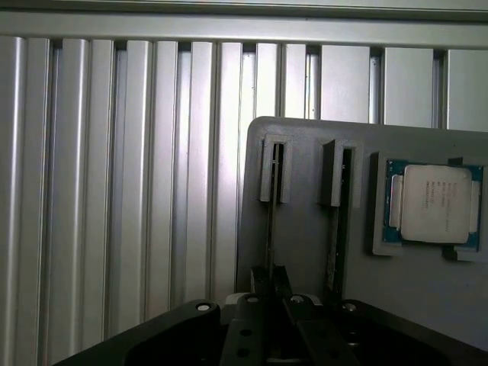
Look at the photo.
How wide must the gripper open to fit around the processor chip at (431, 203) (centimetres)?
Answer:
3.9cm
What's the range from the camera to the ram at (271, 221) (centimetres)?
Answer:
It's roughly 16.3cm from the lens.
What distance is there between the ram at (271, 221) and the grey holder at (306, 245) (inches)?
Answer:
Estimated: 1.2in.
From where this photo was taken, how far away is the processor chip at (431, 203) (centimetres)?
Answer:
Looks like 16.2cm.
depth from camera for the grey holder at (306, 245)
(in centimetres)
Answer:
Close to 17.6cm.
